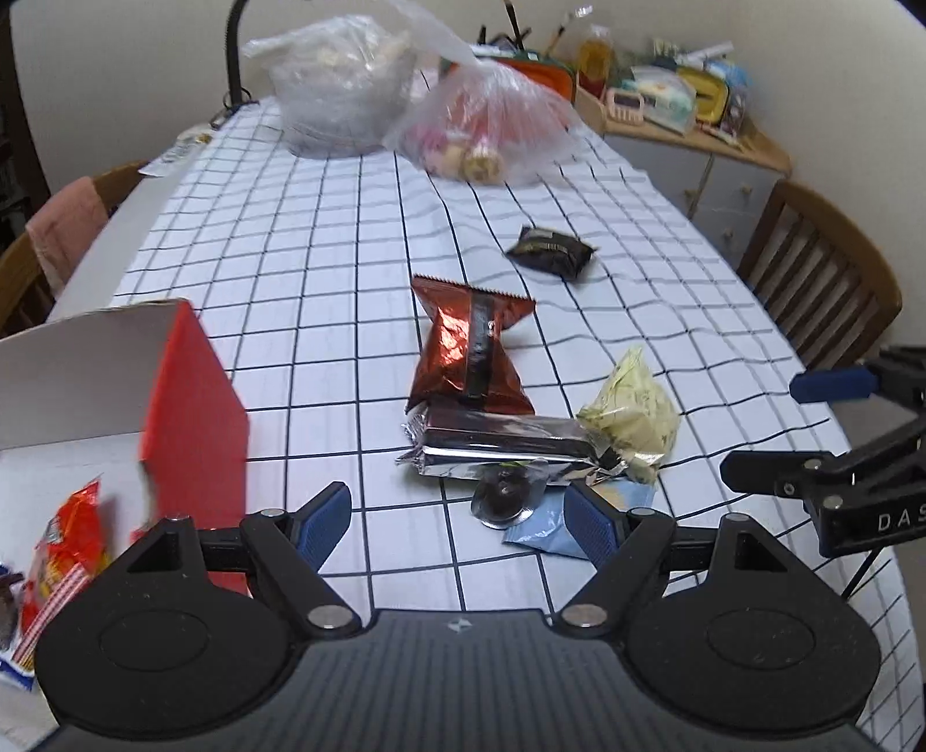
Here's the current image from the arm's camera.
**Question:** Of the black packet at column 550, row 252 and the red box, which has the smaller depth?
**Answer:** The red box

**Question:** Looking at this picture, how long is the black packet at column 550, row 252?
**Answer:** 67 millimeters

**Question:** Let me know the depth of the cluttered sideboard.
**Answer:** 670 millimeters

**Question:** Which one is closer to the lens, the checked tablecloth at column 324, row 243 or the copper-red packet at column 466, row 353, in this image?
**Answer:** The copper-red packet

